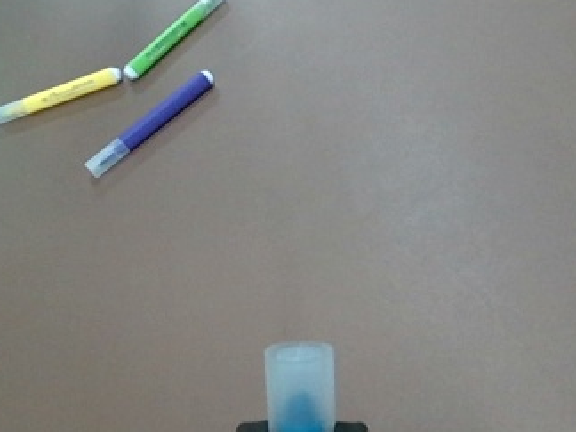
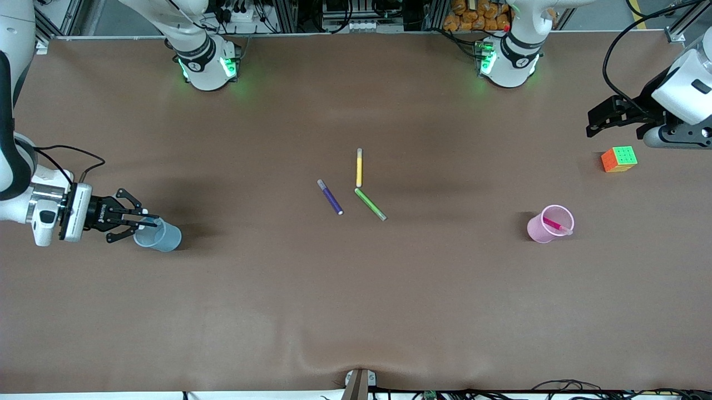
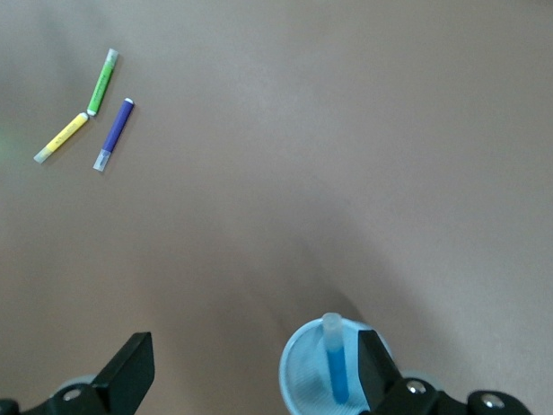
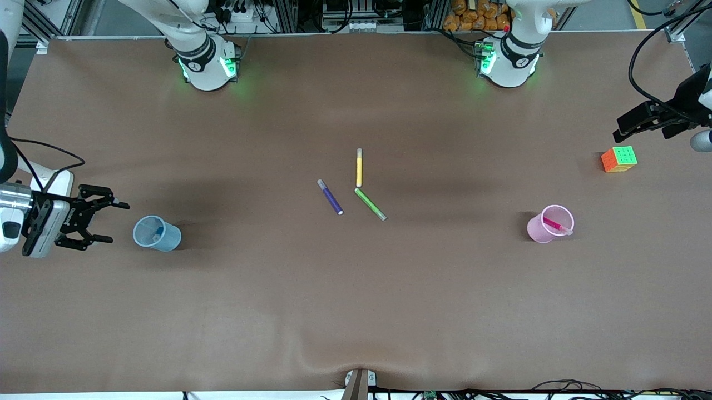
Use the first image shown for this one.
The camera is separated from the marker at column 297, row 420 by 15.2 centimeters.
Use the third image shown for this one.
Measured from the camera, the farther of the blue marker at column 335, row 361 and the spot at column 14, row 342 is the spot at column 14, row 342.
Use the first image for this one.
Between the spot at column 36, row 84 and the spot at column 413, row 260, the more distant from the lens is the spot at column 36, row 84.
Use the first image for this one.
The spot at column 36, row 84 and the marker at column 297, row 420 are 63.8 centimeters apart.
